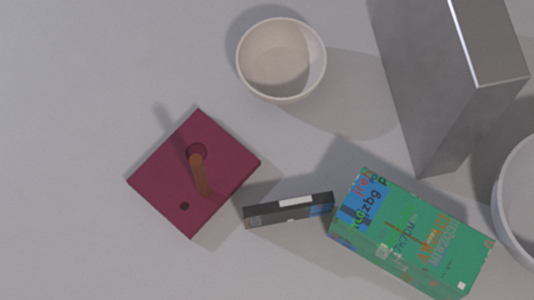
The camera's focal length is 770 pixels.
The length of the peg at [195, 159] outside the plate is 66 millimeters.
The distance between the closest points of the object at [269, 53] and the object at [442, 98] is 40 millimeters.
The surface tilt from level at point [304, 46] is 59 deg.
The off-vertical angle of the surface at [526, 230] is 90 deg.
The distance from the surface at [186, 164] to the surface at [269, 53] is 96 millimeters.
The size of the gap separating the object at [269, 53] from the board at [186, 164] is 29 millimeters.
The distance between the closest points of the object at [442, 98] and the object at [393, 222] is 27 millimeters.
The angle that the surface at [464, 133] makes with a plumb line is 0 deg.
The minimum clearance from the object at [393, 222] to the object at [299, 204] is 5 millimeters.
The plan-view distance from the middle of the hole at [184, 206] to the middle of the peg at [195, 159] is 15 millimeters.
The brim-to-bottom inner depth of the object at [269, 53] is 23 millimeters.
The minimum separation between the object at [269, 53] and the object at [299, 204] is 64 millimeters.
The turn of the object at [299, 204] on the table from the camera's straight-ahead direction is 79 deg.
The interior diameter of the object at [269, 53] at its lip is 55 millimeters.
